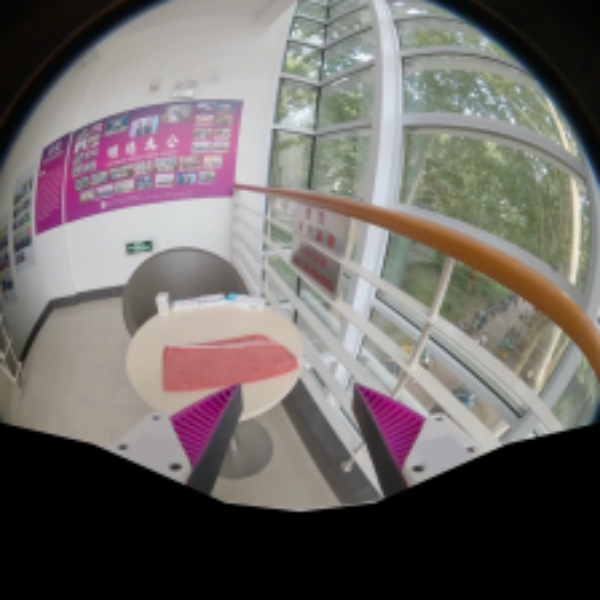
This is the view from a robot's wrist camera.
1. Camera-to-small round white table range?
71.6 centimeters
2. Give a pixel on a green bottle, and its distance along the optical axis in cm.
not visible
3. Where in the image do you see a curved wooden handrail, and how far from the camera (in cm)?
x=403, y=229, 47.7 centimeters
